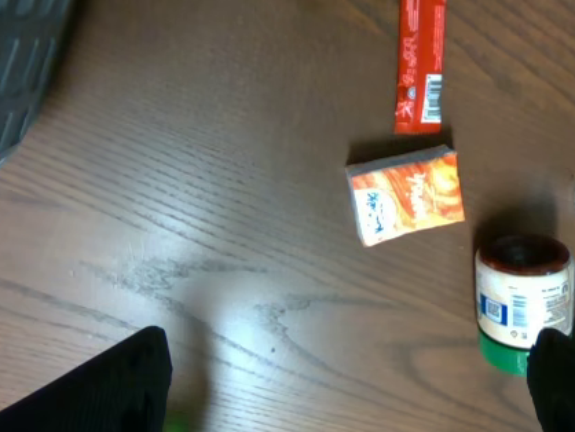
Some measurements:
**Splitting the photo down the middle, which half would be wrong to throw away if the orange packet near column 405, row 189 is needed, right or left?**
Right.

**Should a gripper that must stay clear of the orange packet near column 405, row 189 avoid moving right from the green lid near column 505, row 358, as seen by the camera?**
No.

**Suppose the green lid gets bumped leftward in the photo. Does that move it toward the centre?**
Yes.

